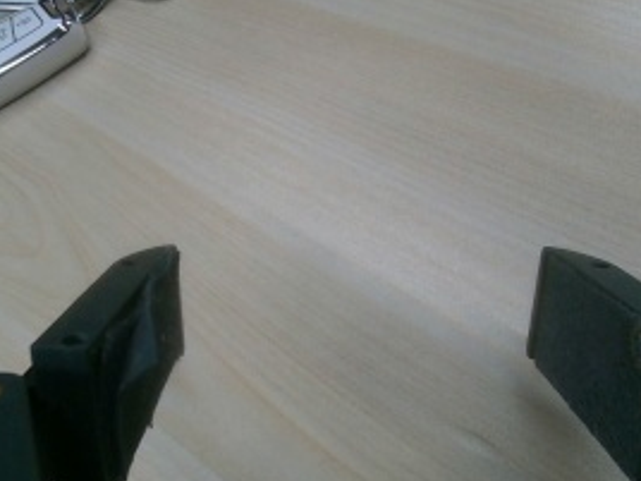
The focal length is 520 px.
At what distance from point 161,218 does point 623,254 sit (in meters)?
0.13

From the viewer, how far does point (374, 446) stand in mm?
125

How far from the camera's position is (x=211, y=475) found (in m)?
0.13

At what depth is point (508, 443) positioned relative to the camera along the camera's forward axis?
0.12 m

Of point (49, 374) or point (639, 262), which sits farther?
point (639, 262)

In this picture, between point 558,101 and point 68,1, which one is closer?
point 558,101

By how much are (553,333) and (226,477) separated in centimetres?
8.8

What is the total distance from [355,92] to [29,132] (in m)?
0.14

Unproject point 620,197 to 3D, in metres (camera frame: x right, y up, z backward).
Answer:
(0.076, 0.011, -0.133)

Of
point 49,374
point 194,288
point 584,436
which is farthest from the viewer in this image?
point 194,288

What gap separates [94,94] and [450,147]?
14.5 cm

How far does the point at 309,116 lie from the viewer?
0.17 meters

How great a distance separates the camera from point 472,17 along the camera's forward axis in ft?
0.56

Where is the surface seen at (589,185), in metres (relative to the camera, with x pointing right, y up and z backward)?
(0.070, 0.014, -0.136)

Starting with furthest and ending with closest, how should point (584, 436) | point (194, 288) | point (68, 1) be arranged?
1. point (68, 1)
2. point (194, 288)
3. point (584, 436)

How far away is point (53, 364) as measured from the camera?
0.206 ft

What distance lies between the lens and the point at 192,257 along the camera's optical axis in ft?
0.53

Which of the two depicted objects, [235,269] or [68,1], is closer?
[235,269]

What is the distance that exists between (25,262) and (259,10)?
0.419 feet

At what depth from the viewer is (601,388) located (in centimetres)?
7.9

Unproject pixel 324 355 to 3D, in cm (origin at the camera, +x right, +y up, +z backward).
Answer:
(0.1, -3.0, -13.7)

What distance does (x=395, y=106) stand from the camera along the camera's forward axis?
0.538 ft

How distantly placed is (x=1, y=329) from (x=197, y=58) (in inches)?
4.73
